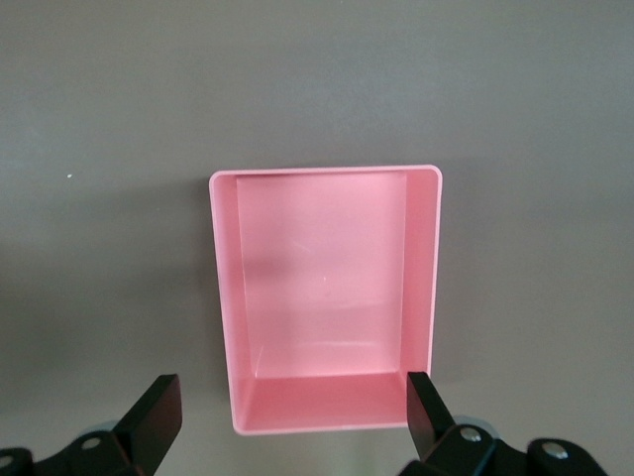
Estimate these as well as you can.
the pink bin breadth: 243 millimeters
